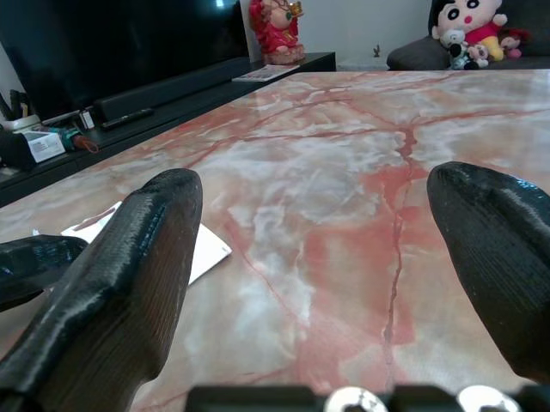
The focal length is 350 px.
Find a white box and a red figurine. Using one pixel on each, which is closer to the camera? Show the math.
White box: pixel (46, 146), depth ≈ 101.4 cm
Red figurine: pixel (273, 19), depth ≈ 171.3 cm
Depths: 101.4 < 171.3
Closer to the camera: white box
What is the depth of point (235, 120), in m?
0.538
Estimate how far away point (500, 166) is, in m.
0.298
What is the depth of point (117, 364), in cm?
6.2
